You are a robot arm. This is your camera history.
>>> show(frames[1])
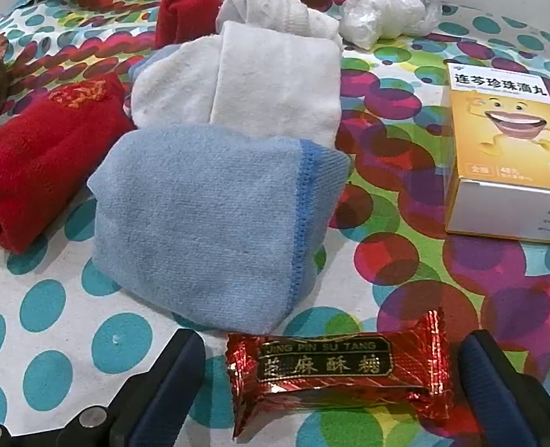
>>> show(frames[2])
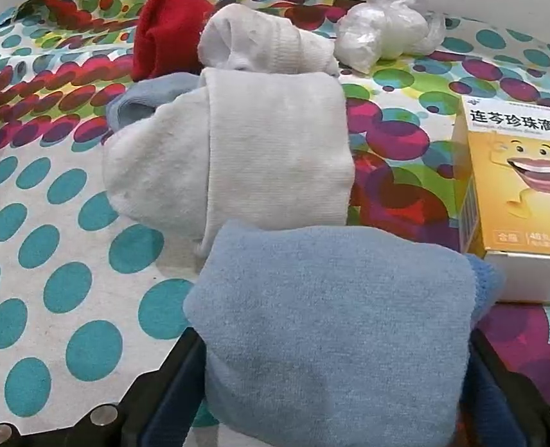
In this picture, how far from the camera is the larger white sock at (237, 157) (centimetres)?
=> I'd estimate 11.5 centimeters.
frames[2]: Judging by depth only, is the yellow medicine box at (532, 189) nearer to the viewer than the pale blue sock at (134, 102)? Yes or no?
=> yes
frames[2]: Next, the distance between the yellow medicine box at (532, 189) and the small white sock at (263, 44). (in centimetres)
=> They're about 13.9 centimeters apart.
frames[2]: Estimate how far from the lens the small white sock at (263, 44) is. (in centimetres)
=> The depth is 18.2 centimeters.
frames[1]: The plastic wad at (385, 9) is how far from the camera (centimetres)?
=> Close to 22.0 centimeters.
